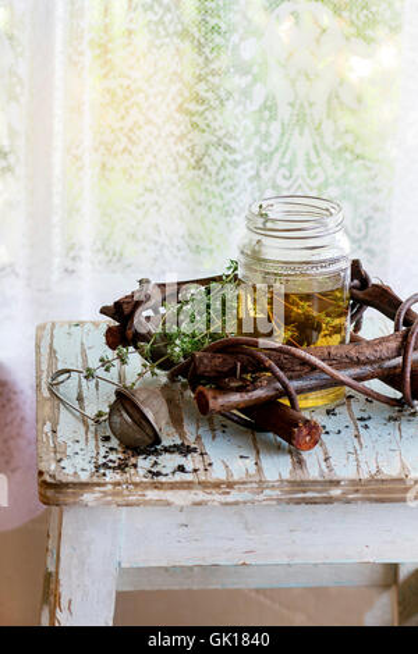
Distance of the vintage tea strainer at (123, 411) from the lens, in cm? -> The camera sees the vintage tea strainer at (123, 411) at a depth of 115.6cm.
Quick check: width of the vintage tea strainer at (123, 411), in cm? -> The vintage tea strainer at (123, 411) is roughly 4.0cm across.
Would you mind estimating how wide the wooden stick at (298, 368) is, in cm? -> The wooden stick at (298, 368) measures 2.0cm across.
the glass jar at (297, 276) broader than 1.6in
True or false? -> True
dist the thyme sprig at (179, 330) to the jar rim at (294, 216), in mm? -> The thyme sprig at (179, 330) and the jar rim at (294, 216) are 142mm apart.
